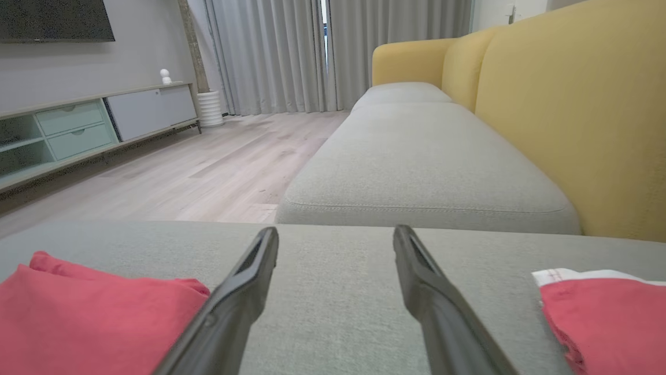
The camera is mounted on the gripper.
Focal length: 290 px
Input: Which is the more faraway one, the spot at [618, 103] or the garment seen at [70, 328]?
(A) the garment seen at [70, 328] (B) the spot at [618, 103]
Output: (B) the spot at [618, 103]
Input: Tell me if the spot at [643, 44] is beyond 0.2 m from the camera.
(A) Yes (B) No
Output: (A) Yes
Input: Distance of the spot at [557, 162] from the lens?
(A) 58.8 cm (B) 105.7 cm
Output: (A) 58.8 cm
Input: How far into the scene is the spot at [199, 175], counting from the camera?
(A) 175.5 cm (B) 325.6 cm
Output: (A) 175.5 cm
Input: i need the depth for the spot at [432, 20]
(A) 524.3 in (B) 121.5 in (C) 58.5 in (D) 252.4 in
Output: (B) 121.5 in
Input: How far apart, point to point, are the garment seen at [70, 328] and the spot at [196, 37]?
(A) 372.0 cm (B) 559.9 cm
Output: (A) 372.0 cm
